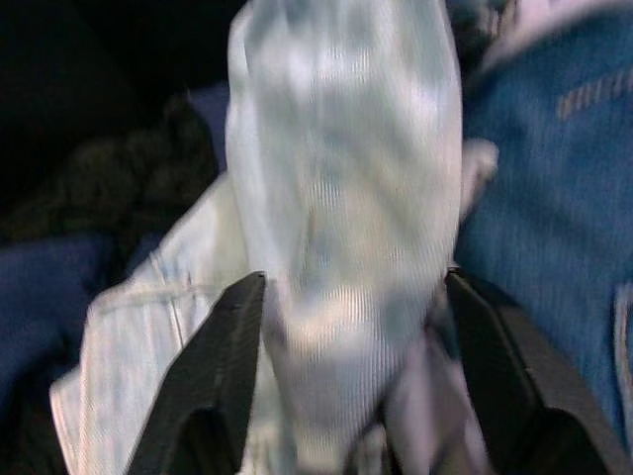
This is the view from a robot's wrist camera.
- how far away is point (286, 382) from the camera in this shot
Report lengths in metres. Roughly is fine. Format: JSON
- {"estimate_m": 0.11}
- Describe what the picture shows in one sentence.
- Two dark gripper fingers reach into a pile of clothes or fabric, with a pale, shiny, bunched-up piece between them and darker fabric on either side.
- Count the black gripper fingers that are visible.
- There are two black gripper fingers.
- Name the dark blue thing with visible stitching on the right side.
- A denim item
- Let me know the depth of the pale blue garment near (345, 197). Report lengths in metres. Roughly is fine. Format: JSON
- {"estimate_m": 0.10}
